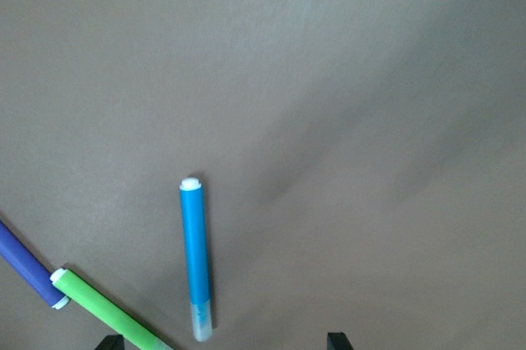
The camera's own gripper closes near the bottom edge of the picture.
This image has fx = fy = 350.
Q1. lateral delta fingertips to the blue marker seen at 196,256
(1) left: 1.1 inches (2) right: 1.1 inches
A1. (1) left: 1.1 inches

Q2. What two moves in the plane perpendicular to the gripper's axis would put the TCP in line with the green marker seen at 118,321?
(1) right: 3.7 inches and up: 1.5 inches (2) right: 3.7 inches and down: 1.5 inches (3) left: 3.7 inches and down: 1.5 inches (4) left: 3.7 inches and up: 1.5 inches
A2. (3) left: 3.7 inches and down: 1.5 inches

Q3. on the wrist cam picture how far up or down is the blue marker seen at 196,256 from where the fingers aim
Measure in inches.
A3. up: 0.7 inches

